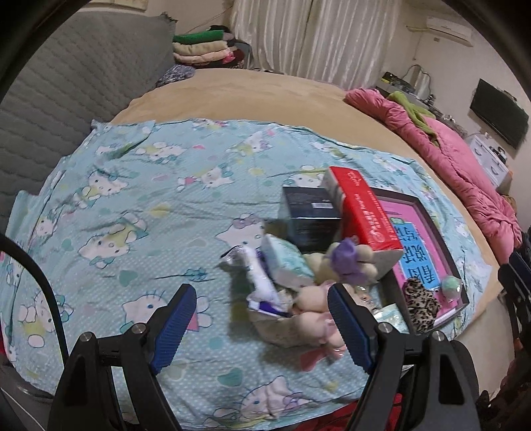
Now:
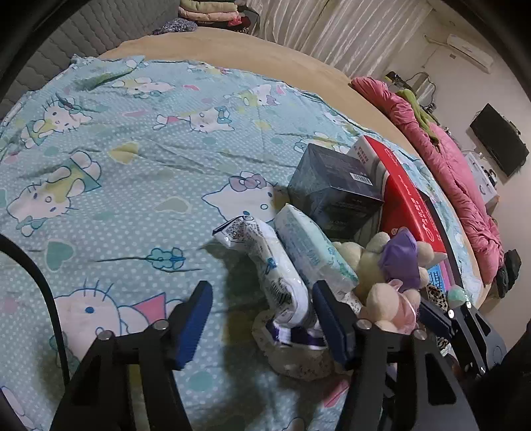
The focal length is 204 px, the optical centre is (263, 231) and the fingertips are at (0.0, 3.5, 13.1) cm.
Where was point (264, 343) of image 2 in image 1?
[254, 320]
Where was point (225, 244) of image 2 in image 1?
[228, 263]
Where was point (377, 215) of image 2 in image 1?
[340, 229]
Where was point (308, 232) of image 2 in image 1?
[274, 251]
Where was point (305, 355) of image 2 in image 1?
[279, 327]
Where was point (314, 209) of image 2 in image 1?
[289, 233]
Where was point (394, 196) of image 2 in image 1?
[349, 212]
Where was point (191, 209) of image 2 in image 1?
[208, 244]
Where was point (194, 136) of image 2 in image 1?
[205, 192]
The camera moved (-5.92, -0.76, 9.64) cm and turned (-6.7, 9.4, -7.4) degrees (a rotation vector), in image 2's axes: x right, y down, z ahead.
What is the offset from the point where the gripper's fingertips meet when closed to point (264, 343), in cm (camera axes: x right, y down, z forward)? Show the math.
Match in image 1: (254, 320)
Lens distortion: significant, but it mostly cancels in the depth
Corrected for the turn = (254, 320) rotated by (6.7, -9.4, 7.4) degrees = (211, 291)
Parallax in x = 211 - 264 = -53 px
Pixels from centre = 211 - 263 = -52 px
Depth = (focal length × move right - pixels from centre × move ahead) / parallax = (204 × (-5.92) - (-52) × 9.64) / (-53) = (-1207.68 - (-501.28)) / (-53) = -706.4 / (-53) = 13.3 cm
Right of the camera ≈ 0.1 cm
Down from the camera ≈ 8.1 cm
From the fingertips = (right, down, depth) - fingertips = (0.1, 8.1, 13.3) - (0.0, 3.5, 13.1) = (0.1, 4.6, 0.2) cm
Between the fingers? no
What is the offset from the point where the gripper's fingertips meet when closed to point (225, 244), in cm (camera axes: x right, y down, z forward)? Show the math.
Match in image 1: (228, 263)
Lens distortion: small
Corrected for the turn = (228, 263) rotated by (6.7, -9.4, 7.4) degrees = (190, 233)
Parallax in x = 190 - 225 = -35 px
Pixels from centre = 190 - 263 = -73 px
Depth = (focal length × move right - pixels from centre × move ahead) / parallax = (204 × (-5.92) - (-73) × 9.64) / (-35) = (-1207.68 - (-703.72)) / (-35) = -503.96 / (-35) = 14.4 cm
Right of the camera = (x - centre x) × depth / focal length = (225 - 263) × 14.4 / 204 = -2.7 cm
Down from the camera = (y - centre y) × depth / focal length = (244 - 231) × 14.4 / 204 = 0.9 cm
From the fingertips = (right, down, depth) - fingertips = (-2.7, 0.9, 14.4) - (0.0, 3.5, 13.1) = (-2.7, -2.6, 1.3) cm
Between the fingers? no
